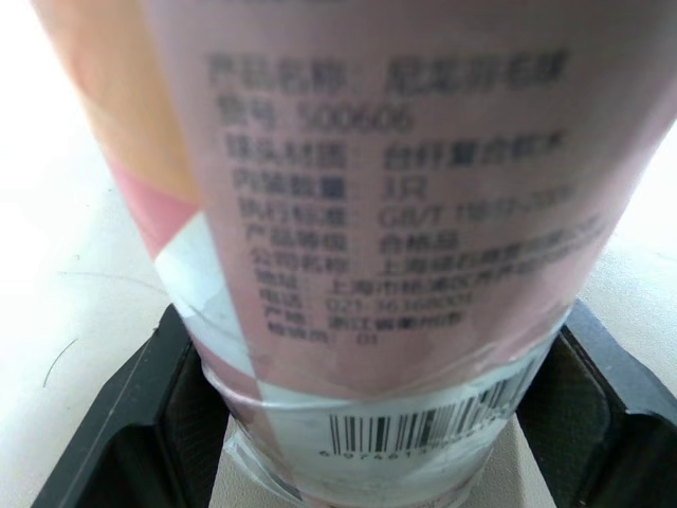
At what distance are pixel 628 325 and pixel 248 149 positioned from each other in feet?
0.331

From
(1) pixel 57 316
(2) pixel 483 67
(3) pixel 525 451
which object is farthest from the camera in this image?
(1) pixel 57 316

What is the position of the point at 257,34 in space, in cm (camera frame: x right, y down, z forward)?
(-0.6, -1.7, 3.2)

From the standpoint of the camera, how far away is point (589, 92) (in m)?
0.035

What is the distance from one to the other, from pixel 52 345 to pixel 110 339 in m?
0.014

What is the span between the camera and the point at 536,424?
0.231 feet

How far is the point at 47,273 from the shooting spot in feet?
0.385

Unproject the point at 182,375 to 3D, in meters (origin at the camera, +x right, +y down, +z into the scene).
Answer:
(-0.023, 0.018, 0.061)

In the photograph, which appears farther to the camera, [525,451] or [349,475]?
[525,451]

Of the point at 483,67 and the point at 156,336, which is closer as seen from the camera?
the point at 483,67

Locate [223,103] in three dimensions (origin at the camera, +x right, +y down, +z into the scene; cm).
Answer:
(-1.0, -1.3, 3.6)

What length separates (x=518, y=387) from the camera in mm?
61

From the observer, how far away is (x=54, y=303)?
0.110 meters

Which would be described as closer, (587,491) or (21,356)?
(587,491)

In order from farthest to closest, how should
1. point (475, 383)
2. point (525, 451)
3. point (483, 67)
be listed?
1. point (525, 451)
2. point (475, 383)
3. point (483, 67)

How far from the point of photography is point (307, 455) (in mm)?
61

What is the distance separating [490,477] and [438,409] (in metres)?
0.037

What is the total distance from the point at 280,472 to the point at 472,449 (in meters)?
0.031

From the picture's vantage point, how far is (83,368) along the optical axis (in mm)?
97

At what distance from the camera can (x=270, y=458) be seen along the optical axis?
0.068 metres

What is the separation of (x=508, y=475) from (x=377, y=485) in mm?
31

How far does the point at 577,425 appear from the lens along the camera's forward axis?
0.205 feet
